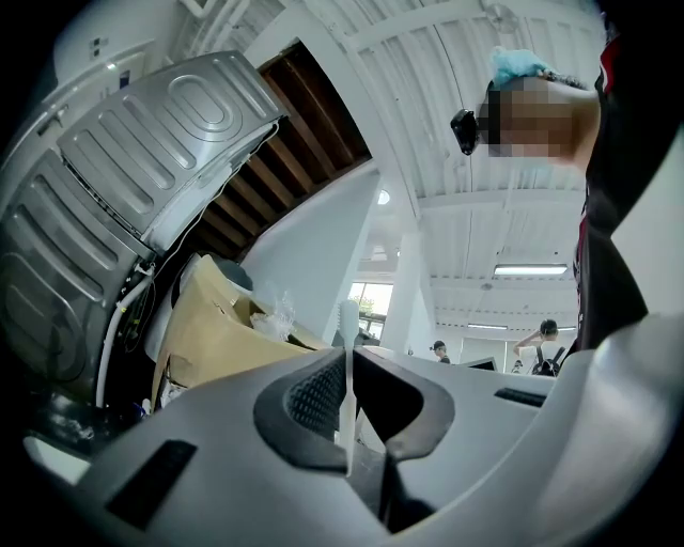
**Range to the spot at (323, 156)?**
Estimated at 139 centimeters.

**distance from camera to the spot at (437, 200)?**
161 centimeters or so.

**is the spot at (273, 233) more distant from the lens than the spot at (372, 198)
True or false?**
true

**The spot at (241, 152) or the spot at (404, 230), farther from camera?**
The farther one is the spot at (404, 230).

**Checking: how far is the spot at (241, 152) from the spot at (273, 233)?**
150 centimeters

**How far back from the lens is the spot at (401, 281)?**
That's 171 centimeters.

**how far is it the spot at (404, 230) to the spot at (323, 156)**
I'd say 128 centimeters.

